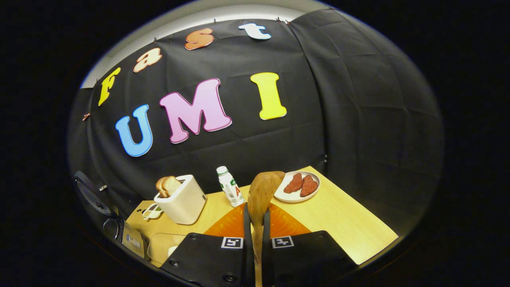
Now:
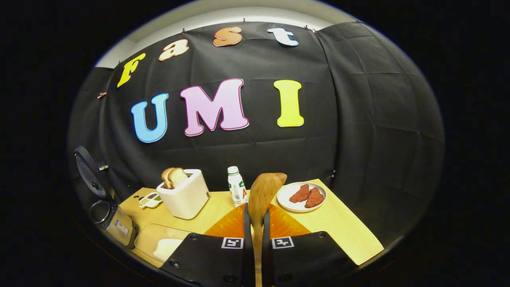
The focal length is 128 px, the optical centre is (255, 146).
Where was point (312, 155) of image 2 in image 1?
[300, 143]
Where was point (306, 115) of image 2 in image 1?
[287, 105]
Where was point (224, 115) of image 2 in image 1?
[205, 117]
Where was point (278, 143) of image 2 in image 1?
[263, 136]
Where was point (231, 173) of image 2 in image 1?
[220, 173]
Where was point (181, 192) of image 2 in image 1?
[177, 199]
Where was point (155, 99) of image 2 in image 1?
[137, 112]
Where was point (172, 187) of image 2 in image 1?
[168, 195]
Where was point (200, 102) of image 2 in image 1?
[180, 108]
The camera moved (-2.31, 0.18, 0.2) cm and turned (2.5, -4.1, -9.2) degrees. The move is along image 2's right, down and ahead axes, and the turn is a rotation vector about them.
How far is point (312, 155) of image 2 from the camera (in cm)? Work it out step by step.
Match in image 1: (300, 143)
Lens distortion: small
Without the rotation = (300, 143) rotated by (-2.5, 4.1, 9.2) degrees = (310, 157)
Shift in x = 310 − 312 = -2 px, too small to triangulate
Depth ≈ 75.2 cm
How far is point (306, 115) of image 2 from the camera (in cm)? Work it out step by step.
Match in image 1: (287, 105)
Lens distortion: too large to triangulate
Depth ≈ 70.3 cm
